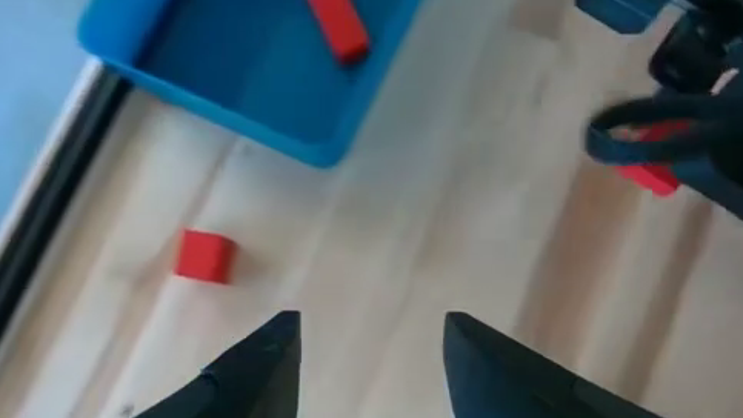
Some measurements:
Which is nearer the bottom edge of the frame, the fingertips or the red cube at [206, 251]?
the fingertips

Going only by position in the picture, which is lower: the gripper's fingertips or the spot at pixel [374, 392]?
the spot at pixel [374, 392]

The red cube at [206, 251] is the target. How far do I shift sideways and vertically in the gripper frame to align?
left by 9.2 centimeters, down by 5.3 centimeters

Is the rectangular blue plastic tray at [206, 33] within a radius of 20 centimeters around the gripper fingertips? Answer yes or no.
no

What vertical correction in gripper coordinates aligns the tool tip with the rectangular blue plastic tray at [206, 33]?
up by 8.2 centimeters

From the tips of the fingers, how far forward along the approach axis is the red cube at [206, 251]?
20.1 centimeters

